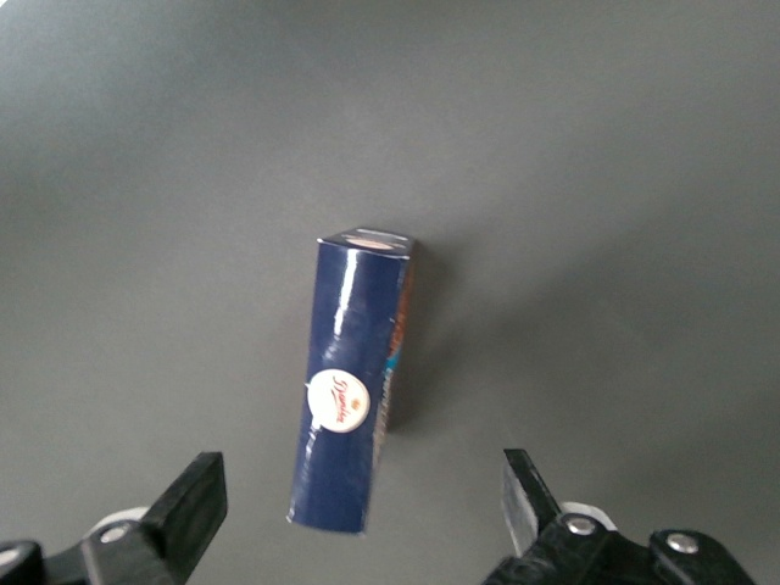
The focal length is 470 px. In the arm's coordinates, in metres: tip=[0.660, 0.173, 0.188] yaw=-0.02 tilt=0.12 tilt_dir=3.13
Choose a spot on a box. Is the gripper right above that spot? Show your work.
Box: pixel (352, 378)
Where the gripper would land: (384, 383)
Offset right in the image ≈ -0.014 m
Offset up in the image ≈ 0.006 m
Image right, in the arm's axes = (cos(yaw), sin(yaw)) = (cos(-0.02), sin(-0.02)) = (1.000, -0.020)
Image up, in the arm's axes = (-sin(yaw), cos(yaw)) = (0.020, 1.000)
Move = offset right × image right + offset up × image up = -0.014 × (1.000, -0.020) + 0.006 × (0.020, 1.000) = (-0.014, 0.006) m
Goal = tip + move = (0.660, 0.173) + (-0.014, 0.006) = (0.646, 0.179) m
Length of the move = √((-0.014)² + 0.006²) = 0.015 m
Lined up (within 0.02 m)? 0.015 < 0.02, so yes
